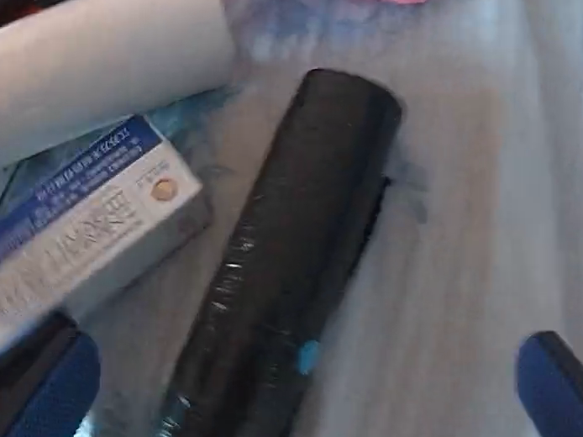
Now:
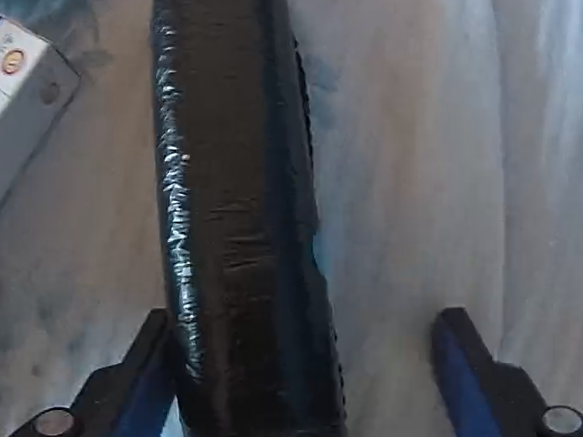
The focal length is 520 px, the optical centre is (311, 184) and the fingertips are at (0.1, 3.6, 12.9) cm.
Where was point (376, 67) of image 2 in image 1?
[456, 167]
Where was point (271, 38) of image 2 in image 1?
[381, 162]
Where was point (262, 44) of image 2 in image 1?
[375, 169]
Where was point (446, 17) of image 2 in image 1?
[508, 116]
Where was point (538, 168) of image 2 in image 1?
out of view
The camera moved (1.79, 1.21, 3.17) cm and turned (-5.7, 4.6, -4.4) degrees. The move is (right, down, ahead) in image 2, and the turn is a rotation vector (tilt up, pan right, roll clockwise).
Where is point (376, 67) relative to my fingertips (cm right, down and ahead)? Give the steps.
In image 1: (456, 167)
Lens distortion: small
With the camera's turn undone = (456, 167) rotated by (5.7, -4.6, 4.4) degrees = (416, 125)
Shift in y = 125 - 67 = 58 px
Pixels from centre = 125 - 184 = -59 px
Depth = (focal length * move down - pixels from centre * move ahead) / shift = (520 * 1.21 - (-59) * 3.17) / 58 = (629.2 - (-187.03)) / 58 = 816.23 / 58 = 14.1 cm
Right of the camera = (x - centre x) * depth / focal length = (376 - 311) * 14.1 / 520 = 1.8 cm
Down from the camera = (y - centre y) * depth / focal length = (67 - 184) * 14.1 / 520 = -3.2 cm
From the fingertips = (right, down, depth) - fingertips = (1.8, -3.2, 14.1) - (0.1, 3.6, 12.9) = (1.7, -6.8, 1.2) cm
If I closed now, would that point be between the fingertips? no
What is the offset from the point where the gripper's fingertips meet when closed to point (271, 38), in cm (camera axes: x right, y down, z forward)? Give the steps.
In image 1: (381, 162)
Lens distortion: small
With the camera's turn undone = (381, 162) rotated by (5.7, -4.6, 4.4) degrees = (343, 114)
Shift in y = 114 - 38 = 76 px
Pixels from centre = 114 - 184 = -70 px
Depth = (focal length * move down - pixels from centre * move ahead) / shift = (520 * 1.21 - (-70) * 3.17) / 76 = (629.2 - (-221.9)) / 76 = 851.1 / 76 = 11.2 cm
Right of the camera = (x - centre x) * depth / focal length = (271 - 311) * 11.2 / 520 = -0.9 cm
Down from the camera = (y - centre y) * depth / focal length = (38 - 184) * 11.2 / 520 = -3.1 cm
From the fingertips = (right, down, depth) - fingertips = (-0.9, -3.1, 11.2) - (0.1, 3.6, 12.9) = (-1.0, -6.7, -1.7) cm
If I closed now, would that point be between the fingertips? no
